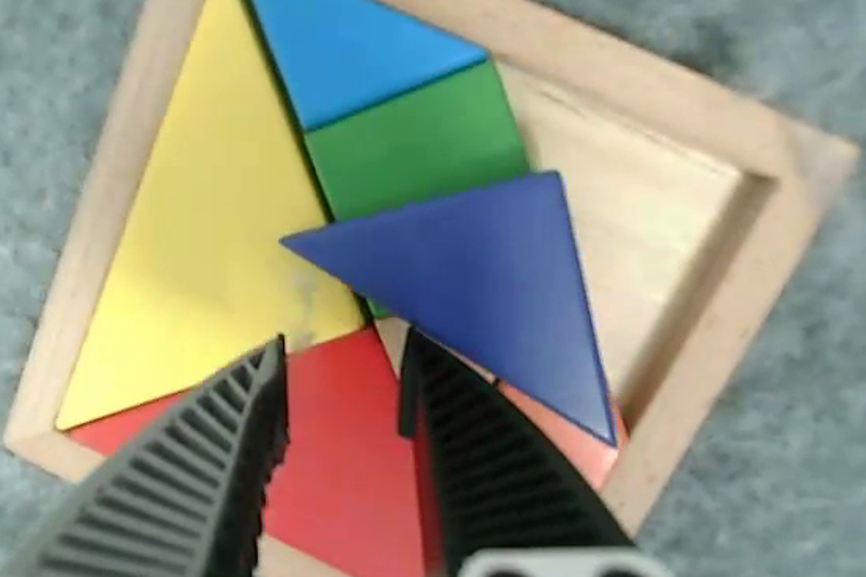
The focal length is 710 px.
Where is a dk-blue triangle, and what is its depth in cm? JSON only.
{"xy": [477, 275], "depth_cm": 12.5}
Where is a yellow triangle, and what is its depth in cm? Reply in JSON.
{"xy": [203, 236], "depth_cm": 13.7}
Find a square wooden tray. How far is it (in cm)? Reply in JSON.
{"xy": [96, 230], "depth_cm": 14.0}
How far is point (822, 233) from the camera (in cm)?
12.4
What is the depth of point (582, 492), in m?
0.09
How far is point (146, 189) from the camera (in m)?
0.14
